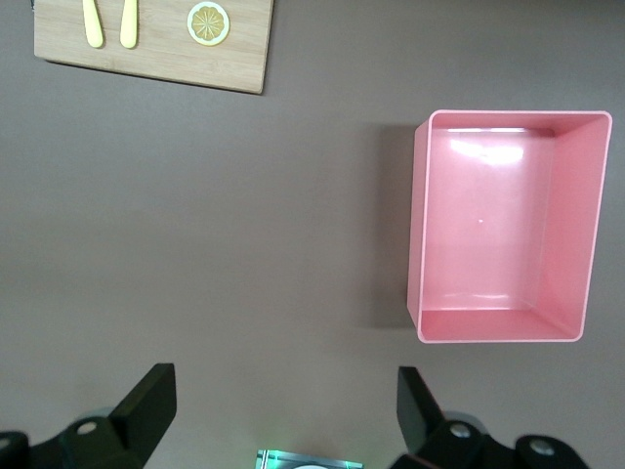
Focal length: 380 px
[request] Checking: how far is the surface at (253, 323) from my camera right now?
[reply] 0.639 metres
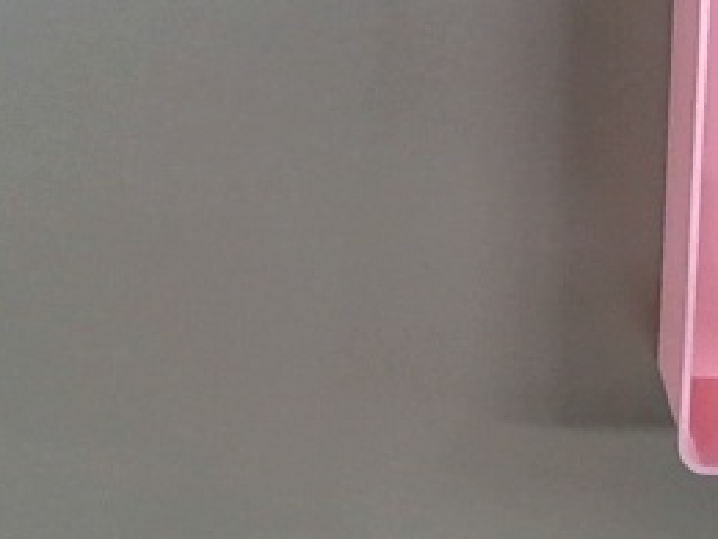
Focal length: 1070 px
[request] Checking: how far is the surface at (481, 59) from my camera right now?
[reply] 0.578 metres
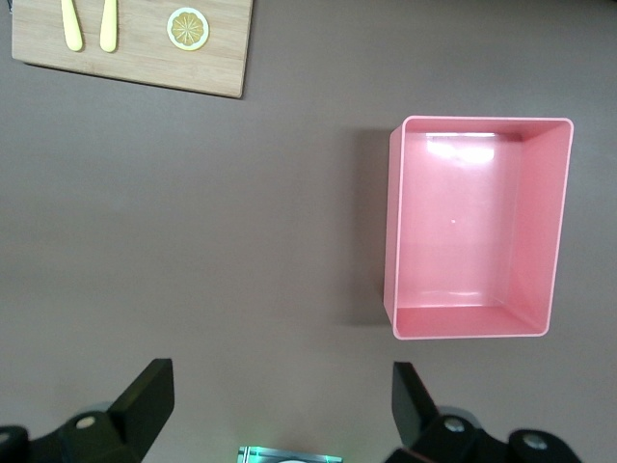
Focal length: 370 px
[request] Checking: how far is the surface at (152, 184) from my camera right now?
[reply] 0.596 metres
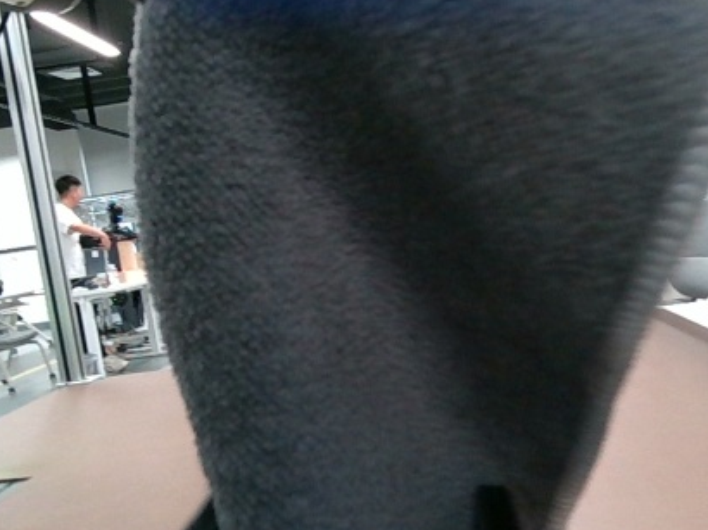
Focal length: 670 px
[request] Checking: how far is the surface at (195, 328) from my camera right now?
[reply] 0.124 metres
